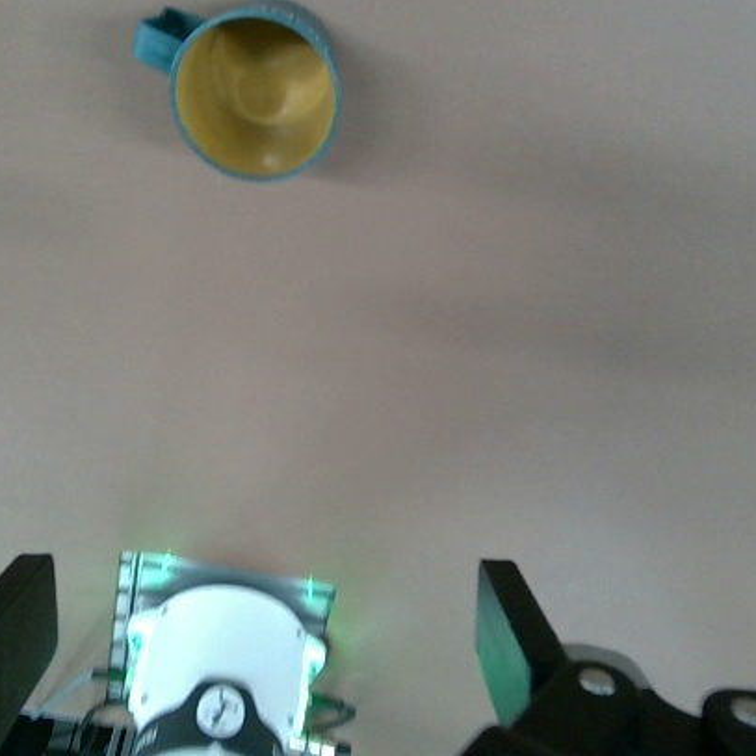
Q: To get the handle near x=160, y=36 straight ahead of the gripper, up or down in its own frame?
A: up
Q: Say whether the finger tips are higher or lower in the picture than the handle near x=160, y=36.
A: lower
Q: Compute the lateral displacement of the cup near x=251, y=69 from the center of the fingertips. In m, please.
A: left: 0.03 meters
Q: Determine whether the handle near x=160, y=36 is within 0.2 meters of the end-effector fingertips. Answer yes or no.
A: no
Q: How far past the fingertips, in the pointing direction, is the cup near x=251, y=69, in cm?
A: 29 centimeters
